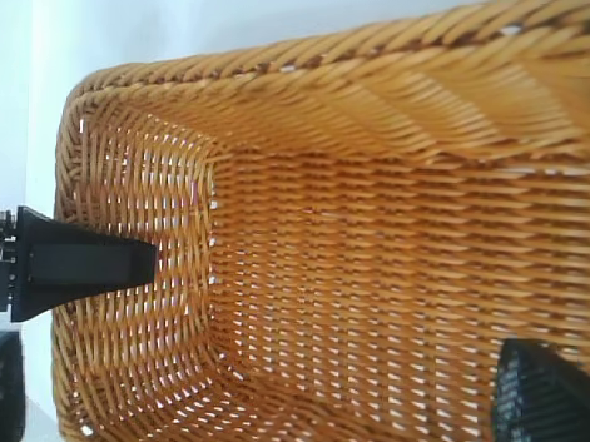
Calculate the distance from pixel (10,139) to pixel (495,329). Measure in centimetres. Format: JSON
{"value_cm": 63.9}
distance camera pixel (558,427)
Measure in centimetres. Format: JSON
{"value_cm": 10.3}
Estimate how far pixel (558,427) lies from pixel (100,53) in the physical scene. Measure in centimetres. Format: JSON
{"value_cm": 57.2}
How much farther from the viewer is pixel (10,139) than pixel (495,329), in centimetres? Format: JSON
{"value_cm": 45.6}
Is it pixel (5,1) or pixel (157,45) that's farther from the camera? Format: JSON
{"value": "pixel (5,1)"}
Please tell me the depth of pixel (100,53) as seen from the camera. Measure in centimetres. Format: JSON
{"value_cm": 59.4}
